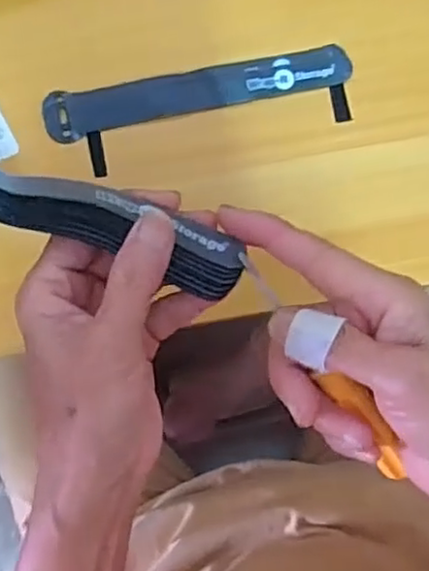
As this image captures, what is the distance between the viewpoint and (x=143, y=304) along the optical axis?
244mm

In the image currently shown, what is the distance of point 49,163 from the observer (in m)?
0.419

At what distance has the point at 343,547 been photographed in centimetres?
34.9

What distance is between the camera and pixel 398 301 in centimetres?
26.2

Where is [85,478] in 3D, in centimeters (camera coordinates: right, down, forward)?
(-4.9, 7.4, 24.2)

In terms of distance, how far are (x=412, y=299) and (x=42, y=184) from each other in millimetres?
151

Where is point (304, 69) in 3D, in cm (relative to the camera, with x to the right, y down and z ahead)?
(5.7, -14.1, 43.4)

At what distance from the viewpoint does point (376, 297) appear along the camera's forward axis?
0.265m

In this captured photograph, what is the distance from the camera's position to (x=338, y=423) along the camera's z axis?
273 millimetres

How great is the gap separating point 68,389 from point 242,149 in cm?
24.9

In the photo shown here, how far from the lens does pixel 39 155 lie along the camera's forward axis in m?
0.421

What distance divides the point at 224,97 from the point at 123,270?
233mm

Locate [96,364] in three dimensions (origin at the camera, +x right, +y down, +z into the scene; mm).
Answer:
(-44, 30, 238)

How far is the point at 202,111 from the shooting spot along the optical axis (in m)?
0.434

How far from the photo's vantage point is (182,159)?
0.436 m

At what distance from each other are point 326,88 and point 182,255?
0.747 ft
